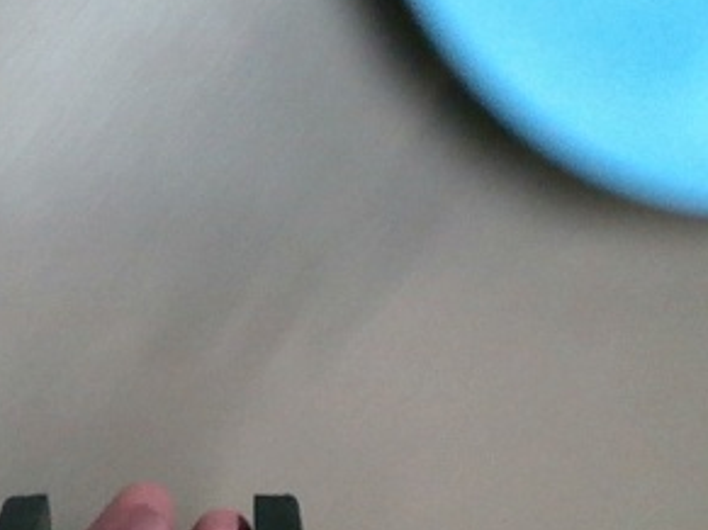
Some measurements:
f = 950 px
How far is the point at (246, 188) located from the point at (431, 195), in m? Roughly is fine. 0.05
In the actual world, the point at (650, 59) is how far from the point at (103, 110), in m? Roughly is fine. 0.13
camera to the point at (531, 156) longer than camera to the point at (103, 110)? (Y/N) Y.
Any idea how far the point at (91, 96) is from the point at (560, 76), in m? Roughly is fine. 0.11
